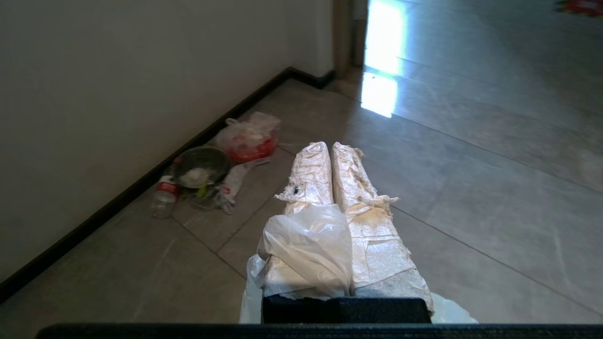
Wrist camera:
> Tell me how far into the scene the point at x=236, y=141 sits, measured from the camera.
Around 39.4in
> Which is closest to the camera between the point at x=270, y=17 and the point at x=210, y=17?
The point at x=210, y=17
> Work out how far the point at x=270, y=17 is from the point at x=236, y=141.
Around 20.2in
> Which is nearest the camera out of the point at x=353, y=41 and the point at x=148, y=241?
The point at x=148, y=241
